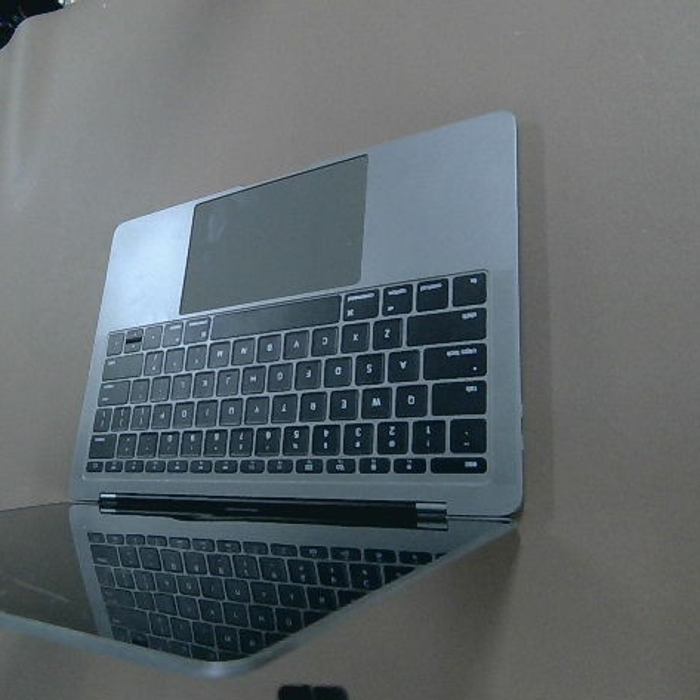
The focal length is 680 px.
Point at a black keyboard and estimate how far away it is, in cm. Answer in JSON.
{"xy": [361, 381], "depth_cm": 36.3}
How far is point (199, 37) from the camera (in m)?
0.559
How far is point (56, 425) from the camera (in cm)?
51.8
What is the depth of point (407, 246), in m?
0.372
